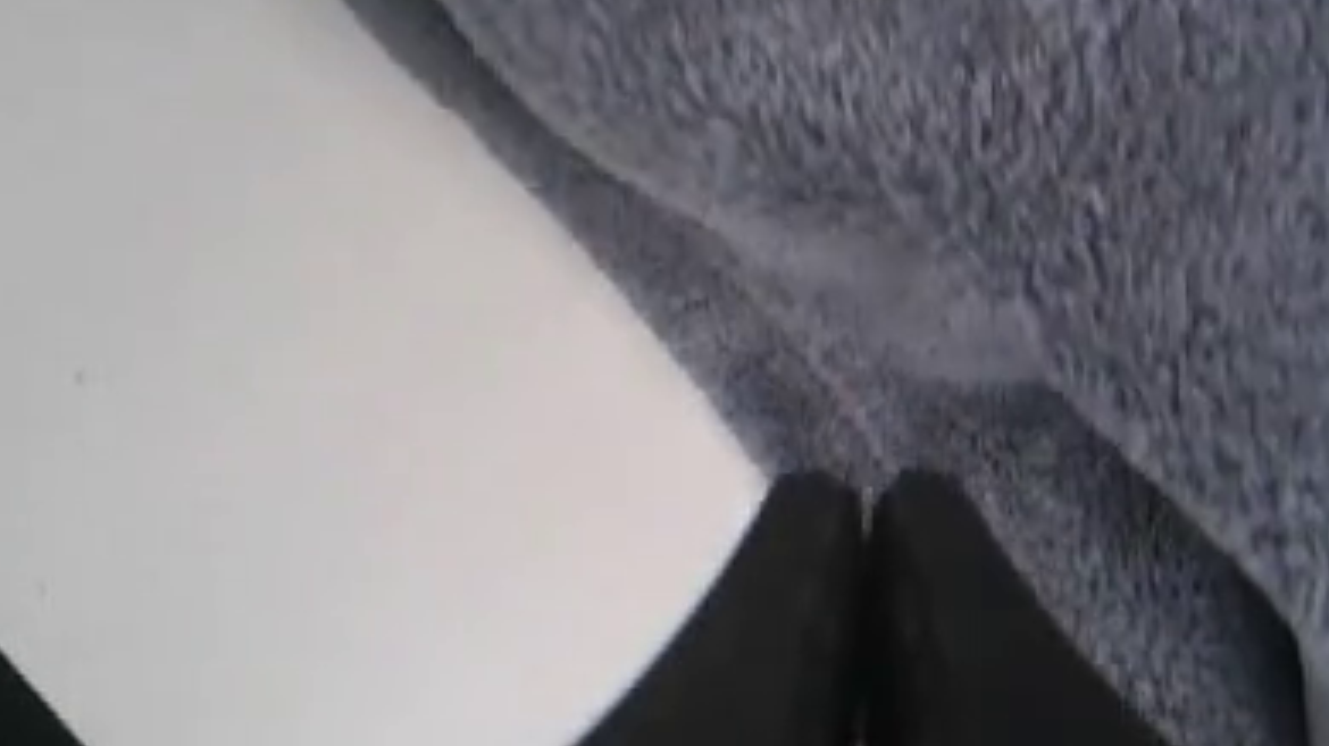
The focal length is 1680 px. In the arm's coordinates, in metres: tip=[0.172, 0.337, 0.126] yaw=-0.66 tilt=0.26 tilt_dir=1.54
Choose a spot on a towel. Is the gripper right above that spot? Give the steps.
Towel: at (1272, 80)
Spot straight below the gripper: (965, 342)
Offset right in the image ~ 0.032 m
Offset up in the image ~ 0.041 m
Image right, in the arm's axes = (cos(yaw), sin(yaw)) = (cos(-0.66), sin(-0.66)) = (0.790, -0.613)
Image up, in the arm's axes = (-sin(yaw), cos(yaw)) = (0.613, 0.790)
Move = offset right * image right + offset up * image up = 0.032 * (0.790, -0.613) + 0.041 * (0.613, 0.790) = (0.050, 0.013) m
Goal = tip + move = (0.172, 0.337) + (0.050, 0.013) = (0.222, 0.350) m
Distance to move = sqrt(0.050**2 + 0.013**2) = 0.052 m
Lined up (within 0.02 m)? 0.052 >= 0.02, so no
